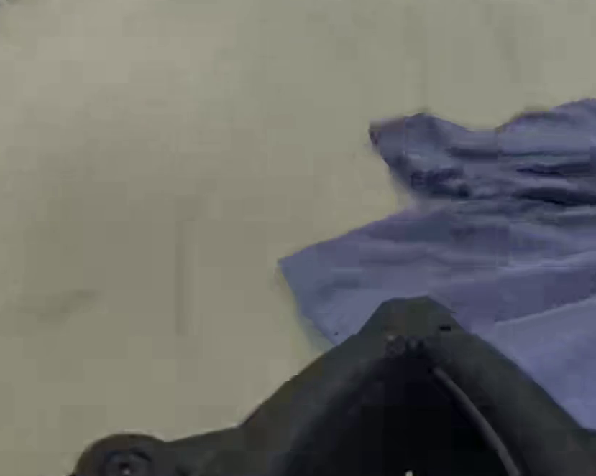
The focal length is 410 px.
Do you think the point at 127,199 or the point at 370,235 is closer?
the point at 370,235

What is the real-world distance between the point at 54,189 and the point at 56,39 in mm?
332

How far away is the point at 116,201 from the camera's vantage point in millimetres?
332

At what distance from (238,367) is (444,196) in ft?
0.63

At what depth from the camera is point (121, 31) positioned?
0.50m

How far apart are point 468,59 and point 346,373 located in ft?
1.43

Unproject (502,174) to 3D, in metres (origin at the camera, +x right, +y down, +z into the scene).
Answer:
(0.162, -0.046, 0.297)

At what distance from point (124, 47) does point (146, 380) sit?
16.58 inches

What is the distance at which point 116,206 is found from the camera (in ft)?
1.08

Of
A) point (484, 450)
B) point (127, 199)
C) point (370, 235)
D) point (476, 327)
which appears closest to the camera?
point (484, 450)

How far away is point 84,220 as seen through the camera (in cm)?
32.4

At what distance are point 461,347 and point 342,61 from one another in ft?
1.30

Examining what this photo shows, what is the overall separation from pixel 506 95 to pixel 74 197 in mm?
433

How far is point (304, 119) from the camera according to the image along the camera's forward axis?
1.212 feet

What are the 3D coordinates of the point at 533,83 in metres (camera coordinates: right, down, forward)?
(0.256, -0.164, 0.373)

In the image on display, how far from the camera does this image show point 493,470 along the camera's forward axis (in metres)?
0.07

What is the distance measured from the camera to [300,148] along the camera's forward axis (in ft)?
1.15

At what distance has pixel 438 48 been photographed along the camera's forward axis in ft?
1.38

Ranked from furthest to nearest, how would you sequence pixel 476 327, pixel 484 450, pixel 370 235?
pixel 370 235, pixel 476 327, pixel 484 450

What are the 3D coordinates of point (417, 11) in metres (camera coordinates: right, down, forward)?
(0.155, -0.308, 0.479)

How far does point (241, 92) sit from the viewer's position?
1.316ft

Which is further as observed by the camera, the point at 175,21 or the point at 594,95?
the point at 175,21
